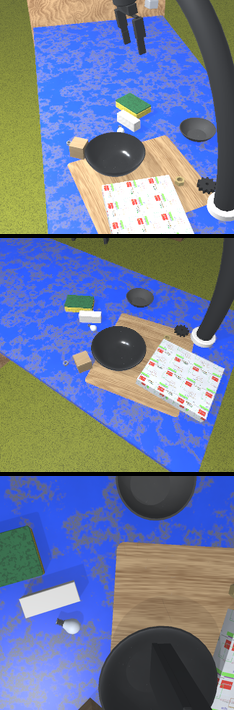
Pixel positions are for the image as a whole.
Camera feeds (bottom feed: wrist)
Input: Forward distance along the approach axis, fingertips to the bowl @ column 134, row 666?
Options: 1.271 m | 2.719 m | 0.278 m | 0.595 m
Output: 0.278 m
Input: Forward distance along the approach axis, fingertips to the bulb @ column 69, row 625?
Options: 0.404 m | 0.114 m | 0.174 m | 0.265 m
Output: 0.265 m
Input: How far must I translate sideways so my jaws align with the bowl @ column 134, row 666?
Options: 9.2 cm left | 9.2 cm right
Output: 9.2 cm right
